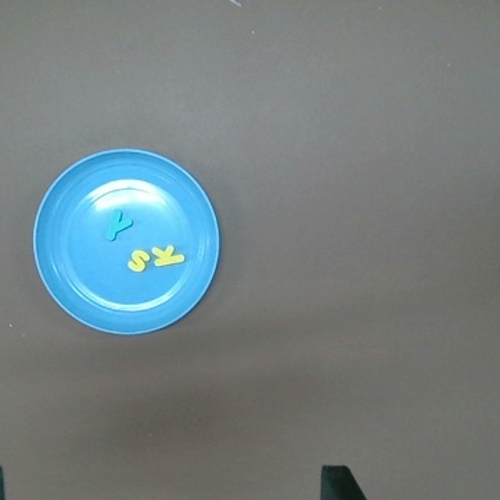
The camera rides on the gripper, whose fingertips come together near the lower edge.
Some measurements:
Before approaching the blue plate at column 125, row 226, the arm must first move 2.7 inches to the left and 3.0 inches up.
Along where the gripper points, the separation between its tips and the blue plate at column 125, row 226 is 16.9 inches.
